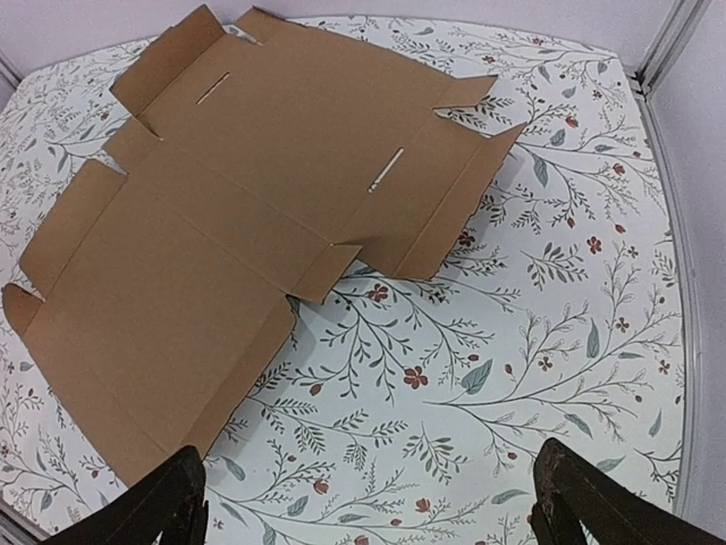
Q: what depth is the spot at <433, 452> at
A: It's about 0.275 metres away.
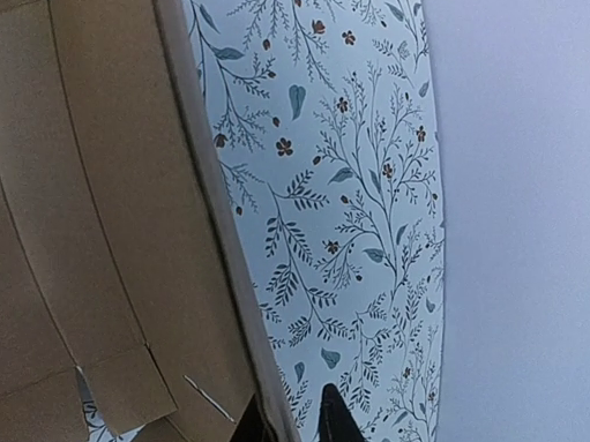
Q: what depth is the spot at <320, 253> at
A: It's about 0.370 metres away.
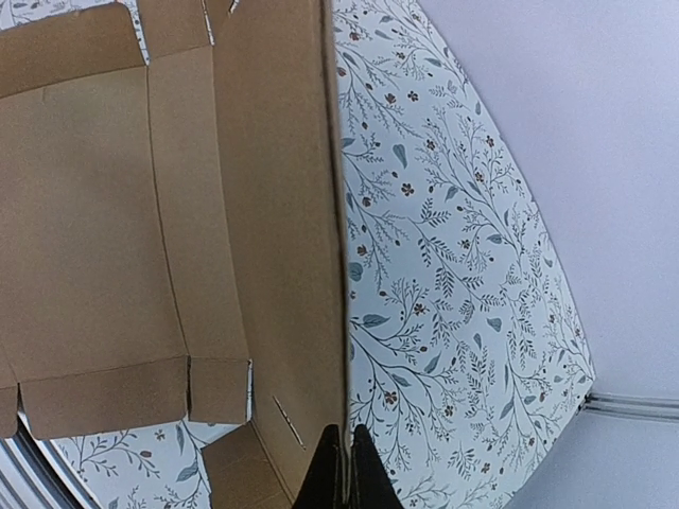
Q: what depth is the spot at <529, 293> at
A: It's about 0.495 metres away.
